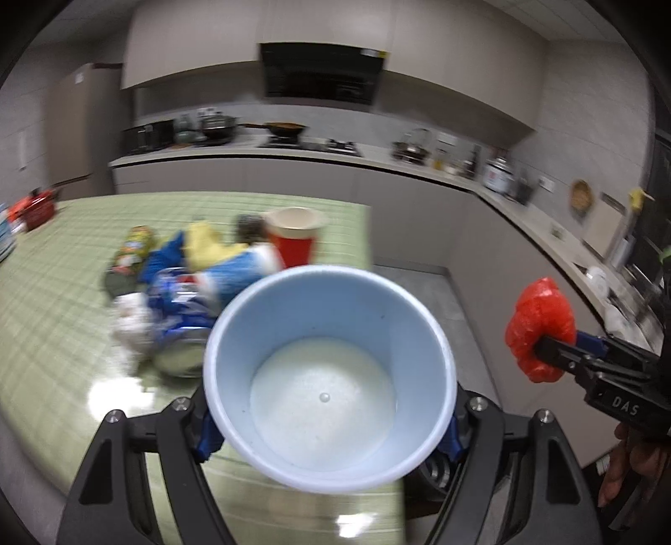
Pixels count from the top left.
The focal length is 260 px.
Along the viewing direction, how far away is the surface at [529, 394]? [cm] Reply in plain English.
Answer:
The distance between the lens and the surface at [529, 394] is 87.0 cm.
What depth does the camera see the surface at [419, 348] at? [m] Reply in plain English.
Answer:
The surface at [419, 348] has a depth from the camera of 0.093 m.
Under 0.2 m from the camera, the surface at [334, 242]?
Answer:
no
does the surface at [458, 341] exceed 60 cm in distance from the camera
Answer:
yes
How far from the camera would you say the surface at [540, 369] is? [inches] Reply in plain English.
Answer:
The estimated depth of the surface at [540, 369] from the camera is 4.8 in.
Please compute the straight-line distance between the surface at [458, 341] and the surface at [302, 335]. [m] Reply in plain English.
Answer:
The distance separating the surface at [458, 341] and the surface at [302, 335] is roughly 1.597 m.
